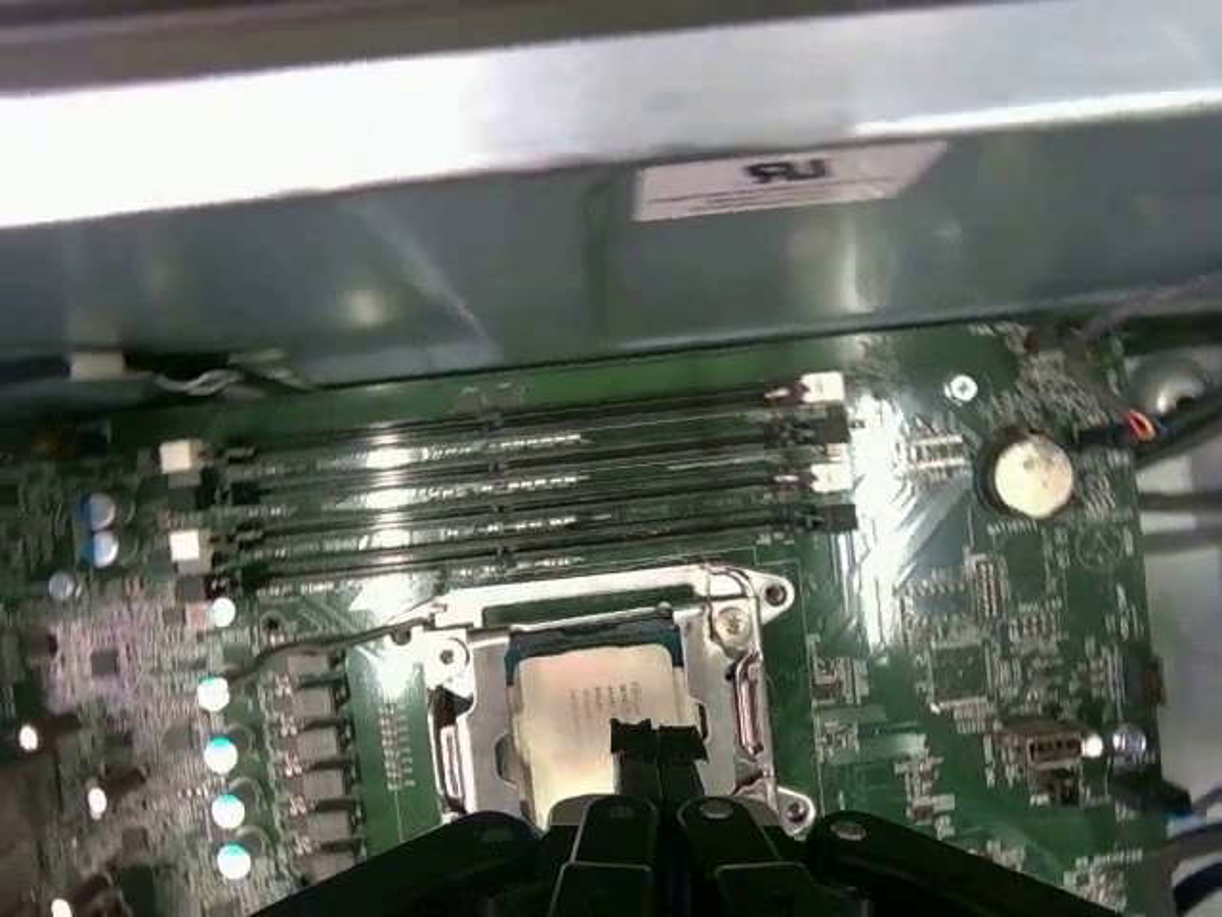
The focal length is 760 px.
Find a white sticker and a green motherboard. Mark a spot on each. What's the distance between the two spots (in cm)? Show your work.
White sticker: at (854, 172), depth: about 8.0 cm
Green motherboard: at (188, 539), depth: about 17.1 cm
Gap in the image plane: about 13.1 cm
Depth gap = 17.1 - 8.0 = 9.1 cm
Distance = sqrt(gap in the image plane^2 + depth gap^2) = sqrt(13.1^2 + 9.1^2) = 16.0 cm
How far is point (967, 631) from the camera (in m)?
0.194
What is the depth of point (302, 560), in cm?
18.9
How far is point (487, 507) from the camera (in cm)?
18.9
